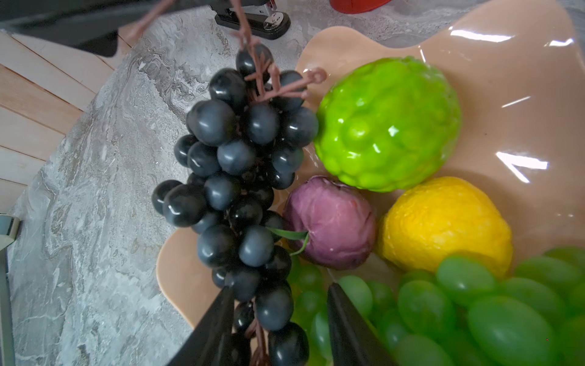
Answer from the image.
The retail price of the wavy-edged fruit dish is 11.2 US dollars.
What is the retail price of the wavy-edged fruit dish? The retail price of the wavy-edged fruit dish is 11.2 US dollars.
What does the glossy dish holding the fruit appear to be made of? Plastic or glazed ceramic
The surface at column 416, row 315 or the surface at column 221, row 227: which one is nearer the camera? The surface at column 416, row 315.
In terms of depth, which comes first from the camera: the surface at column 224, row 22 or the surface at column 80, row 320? The surface at column 80, row 320.
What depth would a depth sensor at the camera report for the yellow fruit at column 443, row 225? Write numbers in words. Nine centimetres.
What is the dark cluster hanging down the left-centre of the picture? A bunch of artificial grapes
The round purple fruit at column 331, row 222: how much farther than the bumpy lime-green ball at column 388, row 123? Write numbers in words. Two centimetres.
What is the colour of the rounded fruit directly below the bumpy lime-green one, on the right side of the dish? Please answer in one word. Yellow
